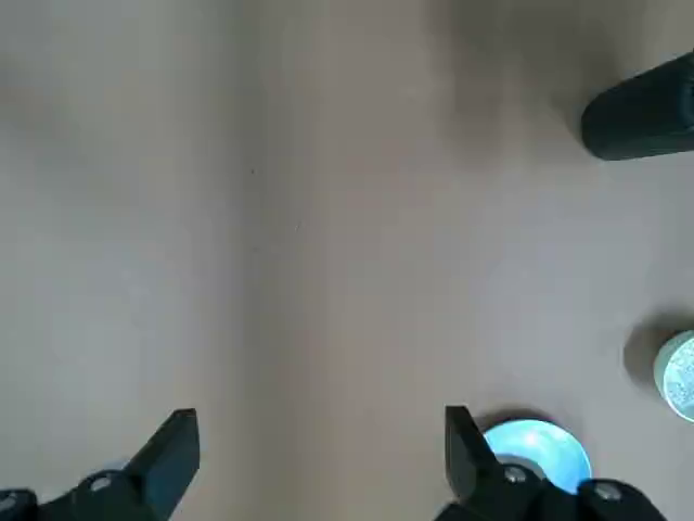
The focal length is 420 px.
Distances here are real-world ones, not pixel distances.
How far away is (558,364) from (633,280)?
161 mm

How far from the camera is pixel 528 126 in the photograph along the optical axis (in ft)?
1.889

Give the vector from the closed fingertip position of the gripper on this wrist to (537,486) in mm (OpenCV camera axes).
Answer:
(51, -5, -63)

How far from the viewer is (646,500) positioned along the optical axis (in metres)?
0.089

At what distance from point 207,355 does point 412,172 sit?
0.411 meters

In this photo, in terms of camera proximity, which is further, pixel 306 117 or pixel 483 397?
pixel 483 397

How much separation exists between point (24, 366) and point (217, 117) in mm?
495

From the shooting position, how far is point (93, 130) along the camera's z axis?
1.973ft

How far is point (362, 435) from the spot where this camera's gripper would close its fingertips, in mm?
540

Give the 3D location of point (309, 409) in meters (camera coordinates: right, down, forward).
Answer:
(-0.060, 0.228, 0.648)

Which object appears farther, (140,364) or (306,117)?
(140,364)

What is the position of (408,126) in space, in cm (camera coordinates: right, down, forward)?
(8.3, -18.9, 58.3)

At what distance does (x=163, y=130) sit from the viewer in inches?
23.52

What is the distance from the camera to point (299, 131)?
0.590m

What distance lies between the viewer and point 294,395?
646mm

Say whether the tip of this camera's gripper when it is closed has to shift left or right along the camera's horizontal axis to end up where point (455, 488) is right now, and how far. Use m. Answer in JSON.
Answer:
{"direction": "right", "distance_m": 0.041}

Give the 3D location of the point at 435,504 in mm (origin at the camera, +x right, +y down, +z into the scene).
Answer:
(138, 384, 662)

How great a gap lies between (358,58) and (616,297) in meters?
0.502

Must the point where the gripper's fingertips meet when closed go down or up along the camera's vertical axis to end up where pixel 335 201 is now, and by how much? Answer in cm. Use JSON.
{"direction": "up", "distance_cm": 14.2}

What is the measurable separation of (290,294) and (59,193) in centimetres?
37.4

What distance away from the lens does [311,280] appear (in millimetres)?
620

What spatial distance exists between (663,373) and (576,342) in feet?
0.361

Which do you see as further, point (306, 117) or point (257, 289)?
point (257, 289)

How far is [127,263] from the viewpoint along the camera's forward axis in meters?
0.628

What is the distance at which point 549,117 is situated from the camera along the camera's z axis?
0.573 m
